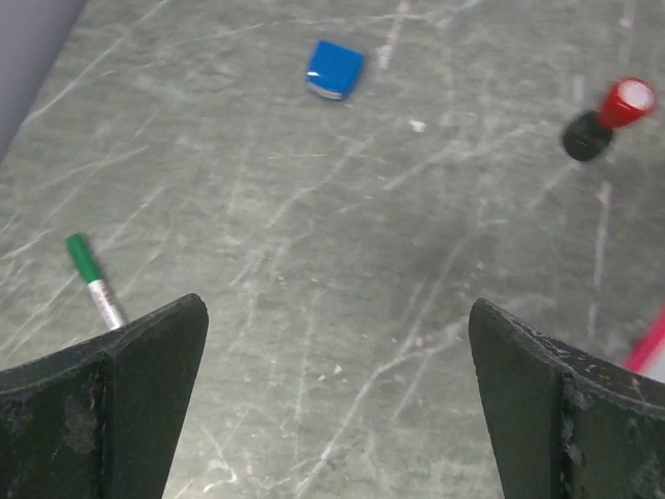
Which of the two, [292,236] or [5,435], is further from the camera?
[292,236]

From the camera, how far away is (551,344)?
99 mm

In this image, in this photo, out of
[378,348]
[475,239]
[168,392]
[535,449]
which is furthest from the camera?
[475,239]

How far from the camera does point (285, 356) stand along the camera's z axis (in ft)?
1.13

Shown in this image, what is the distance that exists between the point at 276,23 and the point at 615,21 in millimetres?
340

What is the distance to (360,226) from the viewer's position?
1.228ft

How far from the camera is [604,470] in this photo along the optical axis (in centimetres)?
6.6

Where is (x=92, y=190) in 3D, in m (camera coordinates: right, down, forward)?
(-0.196, -0.048, 0.376)

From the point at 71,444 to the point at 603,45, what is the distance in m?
0.53

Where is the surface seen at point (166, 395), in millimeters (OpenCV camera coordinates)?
(-44, 39, 120)

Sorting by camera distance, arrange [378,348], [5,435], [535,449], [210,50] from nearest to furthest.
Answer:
[5,435], [535,449], [378,348], [210,50]

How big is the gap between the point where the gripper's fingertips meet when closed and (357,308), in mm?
210

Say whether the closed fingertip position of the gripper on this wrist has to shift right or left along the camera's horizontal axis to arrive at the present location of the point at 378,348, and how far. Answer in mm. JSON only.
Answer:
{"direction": "right", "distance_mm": 35}

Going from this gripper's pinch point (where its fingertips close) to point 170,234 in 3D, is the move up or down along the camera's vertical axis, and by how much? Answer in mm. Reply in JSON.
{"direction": "up", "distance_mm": 31}

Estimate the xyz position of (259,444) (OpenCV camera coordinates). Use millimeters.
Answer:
(-53, 143, 329)

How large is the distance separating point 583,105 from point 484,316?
0.38 meters

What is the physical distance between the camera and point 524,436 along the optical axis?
97 mm

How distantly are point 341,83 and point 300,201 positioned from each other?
0.359 feet

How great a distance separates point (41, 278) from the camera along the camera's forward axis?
1.169 ft

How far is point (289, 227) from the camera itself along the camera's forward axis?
14.66 inches

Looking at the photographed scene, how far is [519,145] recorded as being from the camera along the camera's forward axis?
398mm

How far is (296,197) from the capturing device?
37.9cm

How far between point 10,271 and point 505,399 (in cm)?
38.4

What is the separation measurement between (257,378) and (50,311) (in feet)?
0.55

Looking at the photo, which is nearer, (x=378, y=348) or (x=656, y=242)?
(x=378, y=348)

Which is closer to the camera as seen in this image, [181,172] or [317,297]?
[317,297]

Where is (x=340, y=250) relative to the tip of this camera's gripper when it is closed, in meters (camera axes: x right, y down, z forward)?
(0.006, -0.018, 0.219)
